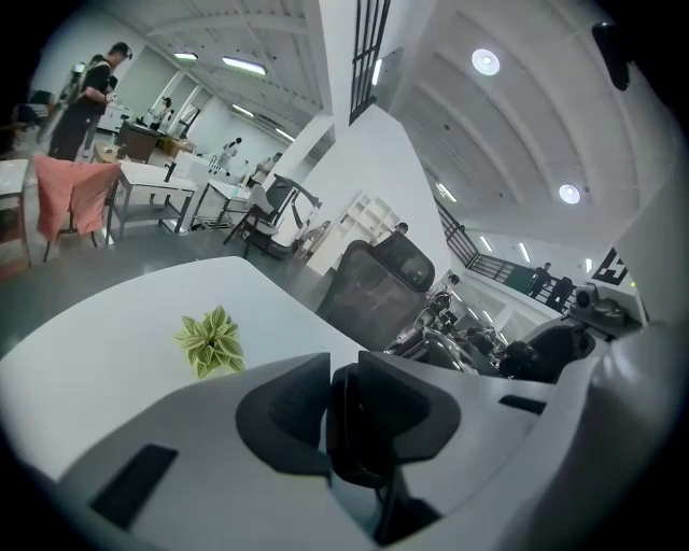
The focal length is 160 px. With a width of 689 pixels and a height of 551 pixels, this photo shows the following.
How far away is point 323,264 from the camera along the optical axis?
3195mm

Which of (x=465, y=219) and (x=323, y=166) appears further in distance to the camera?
(x=465, y=219)

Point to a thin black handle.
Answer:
[367, 442]

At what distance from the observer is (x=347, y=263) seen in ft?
2.381

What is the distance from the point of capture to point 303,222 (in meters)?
2.385

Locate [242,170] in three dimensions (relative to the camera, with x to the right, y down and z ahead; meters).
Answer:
(-3.551, -3.555, 4.729)

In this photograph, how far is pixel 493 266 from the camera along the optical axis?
4.153 meters

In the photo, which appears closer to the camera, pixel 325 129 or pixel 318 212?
pixel 325 129

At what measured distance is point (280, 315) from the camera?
37.6 centimetres

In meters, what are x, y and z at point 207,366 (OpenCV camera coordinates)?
(-0.171, 0.122, 0.153)

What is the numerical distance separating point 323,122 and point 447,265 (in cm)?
415.3

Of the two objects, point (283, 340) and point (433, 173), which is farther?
point (433, 173)

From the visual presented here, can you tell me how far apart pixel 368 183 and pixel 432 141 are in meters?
4.059

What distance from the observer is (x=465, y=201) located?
18.354 feet

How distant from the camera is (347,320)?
29.67 inches

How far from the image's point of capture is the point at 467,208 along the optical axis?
18.760 ft

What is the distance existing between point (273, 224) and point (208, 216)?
1.176 m

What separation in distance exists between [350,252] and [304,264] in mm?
2408
